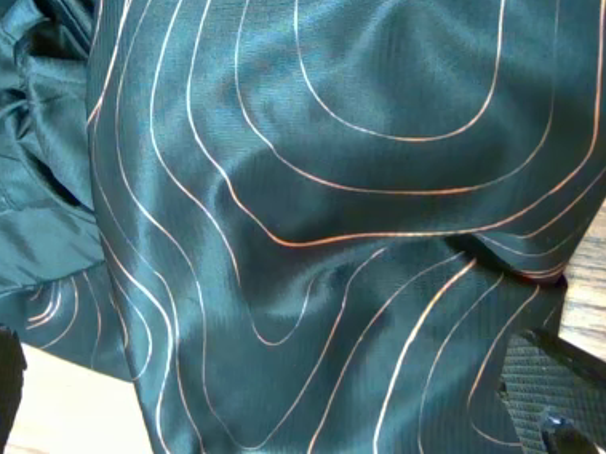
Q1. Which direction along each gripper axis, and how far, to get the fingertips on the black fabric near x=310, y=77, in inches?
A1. Move 0.5 inches to the right, 1.3 inches up and 2.6 inches forward.

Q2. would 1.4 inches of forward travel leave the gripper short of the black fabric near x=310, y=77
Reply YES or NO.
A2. YES

